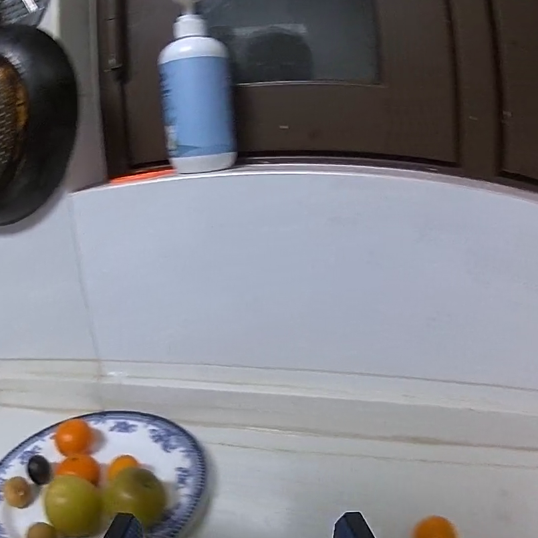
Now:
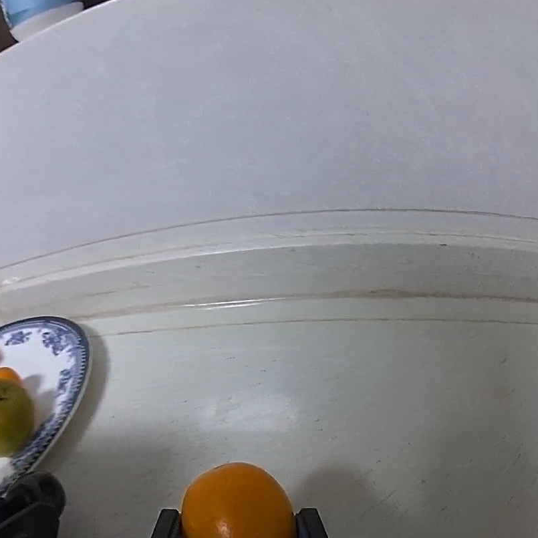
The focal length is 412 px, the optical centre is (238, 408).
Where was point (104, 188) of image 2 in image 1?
[229, 325]
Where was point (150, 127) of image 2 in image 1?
[280, 289]
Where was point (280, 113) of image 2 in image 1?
[378, 301]
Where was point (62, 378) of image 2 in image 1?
[180, 474]
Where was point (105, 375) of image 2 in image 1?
[216, 478]
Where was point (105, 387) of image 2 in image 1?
[217, 488]
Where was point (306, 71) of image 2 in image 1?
[403, 273]
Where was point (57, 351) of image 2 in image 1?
[168, 449]
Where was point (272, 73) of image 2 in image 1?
[379, 270]
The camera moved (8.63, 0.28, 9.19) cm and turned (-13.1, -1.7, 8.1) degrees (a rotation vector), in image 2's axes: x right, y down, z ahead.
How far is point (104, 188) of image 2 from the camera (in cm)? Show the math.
Match in image 1: (229, 325)
Lens distortion: too large to triangulate
Depth ≈ 26.5 cm
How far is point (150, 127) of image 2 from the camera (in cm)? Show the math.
Match in image 1: (280, 289)
Lens distortion: too large to triangulate
Depth ≈ 22.7 cm
